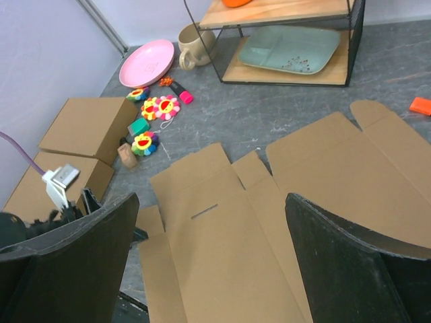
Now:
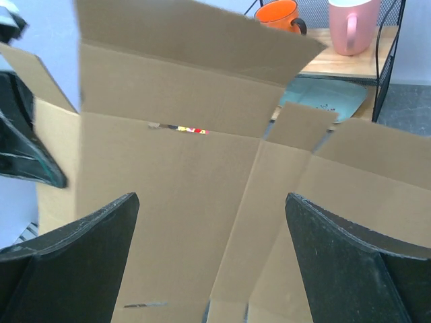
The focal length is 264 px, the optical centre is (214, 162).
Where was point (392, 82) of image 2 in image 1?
[365, 24]
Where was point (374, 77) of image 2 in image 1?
[345, 12]
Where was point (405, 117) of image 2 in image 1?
[382, 59]
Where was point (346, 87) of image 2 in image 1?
[317, 35]
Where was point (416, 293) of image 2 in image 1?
on the gripper
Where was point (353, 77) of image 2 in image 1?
[321, 16]
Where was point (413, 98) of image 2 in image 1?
[390, 38]
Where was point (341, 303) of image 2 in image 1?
on the gripper
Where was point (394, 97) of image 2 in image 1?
[370, 39]
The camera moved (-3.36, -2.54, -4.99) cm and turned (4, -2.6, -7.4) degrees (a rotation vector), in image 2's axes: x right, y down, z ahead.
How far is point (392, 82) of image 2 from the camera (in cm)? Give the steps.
Match in image 1: (365, 24)
Lens distortion: small
Corrected for the turn = (365, 24) rotated by (-4, 2.6, 7.4) degrees = (392, 64)
Disparity in y = 64 − 82 = -18 px
Pixels from centre = 64 − 162 = -98 px
Depth = (focal length × move down − pixels from centre × move ahead) / disparity = (264 × (-2.54) − (-98) × (-4.99)) / (-18) = (-670.56 − 489.02) / (-18) = -1159.58 / (-18) = 64.4 cm
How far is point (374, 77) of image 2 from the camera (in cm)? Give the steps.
Match in image 1: (345, 12)
Lens distortion: small
Corrected for the turn = (345, 12) rotated by (-4, 2.6, 7.4) degrees = (373, 50)
Disparity in y = 50 − 77 = -27 px
Pixels from centre = 50 − 162 = -112 px
Depth = (focal length × move down − pixels from centre × move ahead) / disparity = (264 × (-2.54) − (-112) × (-4.99)) / (-27) = (-670.56 − 558.88) / (-27) = -1229.44 / (-27) = 45.5 cm
